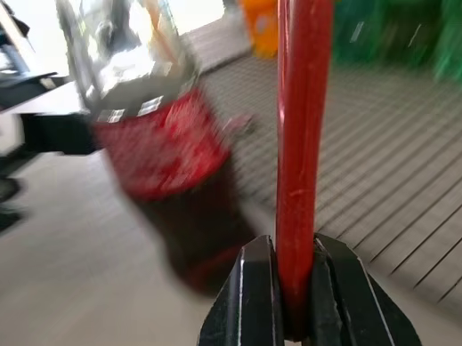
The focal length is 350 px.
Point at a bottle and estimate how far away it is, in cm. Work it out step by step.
Location: (158, 132)
Opposite edges: (108, 157), (213, 114)
Apparent span = √((213 − 108)² + (157 − 114)²) = 113 px
Actual span ≈ 4.8 cm
Depth = focal length × actual span ÷ apparent span = 350 × 4.8 ÷ 113 = 14.9 cm
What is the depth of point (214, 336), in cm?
6.3
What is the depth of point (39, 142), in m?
0.225
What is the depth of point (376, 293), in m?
0.068
